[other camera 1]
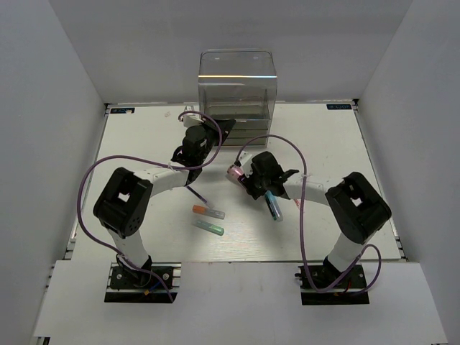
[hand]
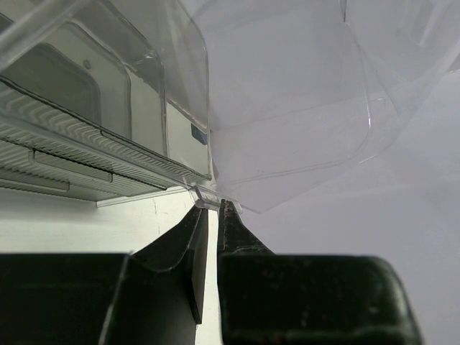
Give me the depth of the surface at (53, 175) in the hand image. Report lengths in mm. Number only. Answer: 225
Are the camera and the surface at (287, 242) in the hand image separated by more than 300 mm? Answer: yes
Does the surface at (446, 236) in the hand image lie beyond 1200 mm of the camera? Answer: no
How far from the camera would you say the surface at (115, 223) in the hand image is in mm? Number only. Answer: 378
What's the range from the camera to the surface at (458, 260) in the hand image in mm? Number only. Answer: 562
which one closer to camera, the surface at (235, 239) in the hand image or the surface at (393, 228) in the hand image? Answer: surface at (235, 239) in the hand image
